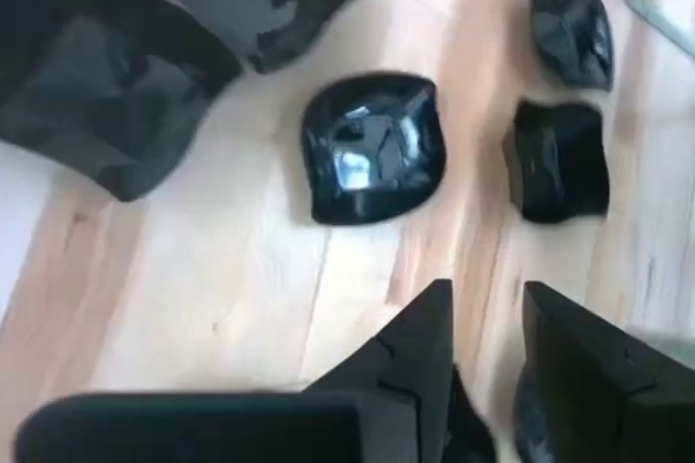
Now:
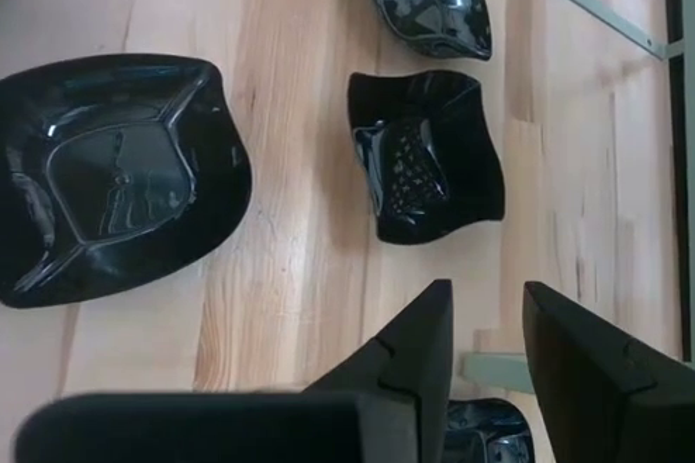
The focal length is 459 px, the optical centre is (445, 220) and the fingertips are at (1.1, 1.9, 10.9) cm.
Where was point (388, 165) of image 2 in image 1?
[528, 166]
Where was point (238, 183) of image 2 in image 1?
[437, 163]
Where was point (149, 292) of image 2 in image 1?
[371, 230]
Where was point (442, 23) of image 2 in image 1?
[581, 62]
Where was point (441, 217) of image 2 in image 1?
[558, 208]
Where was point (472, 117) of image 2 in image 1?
[593, 137]
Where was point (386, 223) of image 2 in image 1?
[523, 206]
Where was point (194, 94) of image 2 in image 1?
[422, 103]
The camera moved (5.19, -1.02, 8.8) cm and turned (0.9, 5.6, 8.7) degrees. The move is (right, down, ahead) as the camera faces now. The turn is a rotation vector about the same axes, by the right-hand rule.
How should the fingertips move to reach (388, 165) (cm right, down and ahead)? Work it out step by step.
In image 1: (528, 166)
Lens distortion: small
Corrected for the turn = (528, 166) rotated by (-0.9, -5.6, -8.7) degrees = (474, 165)
Shift in x = 474 - 388 = 86 px
Pixels from centre = 474 - 445 = 29 px
Depth = (focal length * move right - pixels from centre * move ahead) / shift = (459 * 5.19 - 29 * 8.8) / 86 = (2382.21 - 255.2) / 86 = 2127.01 / 86 = 24.7 cm
Right of the camera = (x - centre x) * depth / focal length = (388 - 445) * 24.7 / 459 = -3.1 cm
Down from the camera = (y - centre y) * depth / focal length = (165 - 220) * 24.7 / 459 = -3.0 cm
Offset = (right, down, depth) - fingertips = (-3.1, -3.0, 24.7) - (1.1, 1.9, 10.9) = (-4.2, -4.9, 13.8) cm
Between the fingers? no
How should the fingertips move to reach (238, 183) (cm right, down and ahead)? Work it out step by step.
In image 1: (437, 163)
Lens distortion: small
Corrected for the turn = (437, 163) rotated by (-0.9, -5.6, -8.7) degrees = (384, 175)
Shift in x = 384 - 238 = 146 px
Pixels from centre = 384 - 445 = -61 px
Depth = (focal length * move right - pixels from centre * move ahead) / shift = (459 * 5.19 - (-61) * 8.8) / 146 = (2382.21 - (-536.8)) / 146 = 2919.01 / 146 = 20.0 cm
Right of the camera = (x - centre x) * depth / focal length = (238 - 445) * 20.0 / 459 = -9.0 cm
Down from the camera = (y - centre y) * depth / focal length = (183 - 220) * 20.0 / 459 = -1.6 cm
Offset = (right, down, depth) - fingertips = (-9.0, -1.6, 20.0) - (1.1, 1.9, 10.9) = (-10.1, -3.5, 9.1) cm
Between the fingers? no
